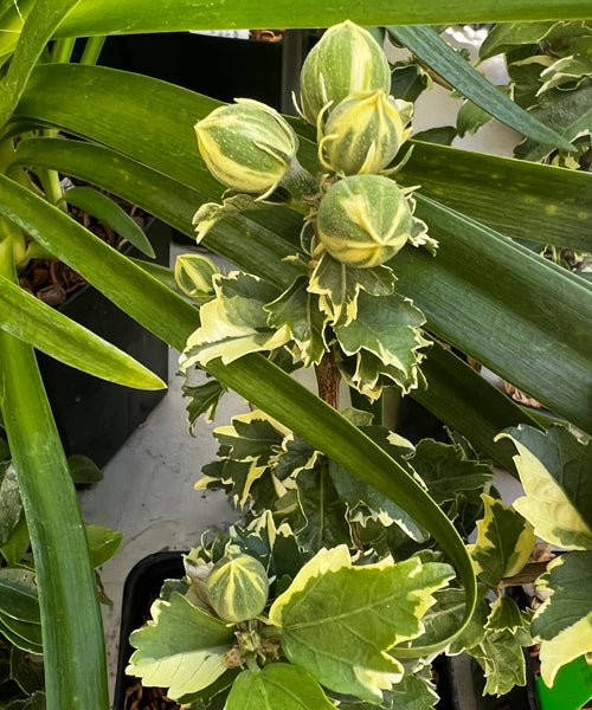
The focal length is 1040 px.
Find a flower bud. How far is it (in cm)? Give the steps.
Pixel: (246, 146)
Endpoints: (201, 120), (287, 169)
Size in pixels = sqrt((287 - 201)**2 + (169 - 120)**2) = 99 px
Actual size ~ 2.4 cm
Depth = focal length * actual size / size in pixels = 1040 * 2.4 / 99 = 25.2 cm
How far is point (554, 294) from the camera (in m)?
0.283
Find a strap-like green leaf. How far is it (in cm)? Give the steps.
Pixel: (474, 83)
Endpoints: (388, 28), (571, 149)
Size in pixels = sqrt((571 - 388)**2 + (149 - 28)**2) = 219 px
Actual size ~ 7.0 cm
Depth = focal length * actual size / size in pixels = 1040 * 7.0 / 219 = 33.2 cm
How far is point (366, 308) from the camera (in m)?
0.273
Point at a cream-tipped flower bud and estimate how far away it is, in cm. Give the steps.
Pixel: (341, 69)
Endpoints: (301, 103), (375, 40)
Size in pixels = sqrt((375 - 301)**2 + (103 - 40)**2) = 97 px
Actual size ~ 2.4 cm
Depth = focal length * actual size / size in pixels = 1040 * 2.4 / 97 = 25.7 cm
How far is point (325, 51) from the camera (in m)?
0.256
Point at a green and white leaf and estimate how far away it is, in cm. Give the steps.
Pixel: (355, 619)
Endpoints: (287, 654), (450, 569)
Size in pixels = sqrt((450 - 287)**2 + (654 - 569)**2) = 184 px
Actual size ~ 4.8 cm
Depth = focal length * actual size / size in pixels = 1040 * 4.8 / 184 = 27.1 cm
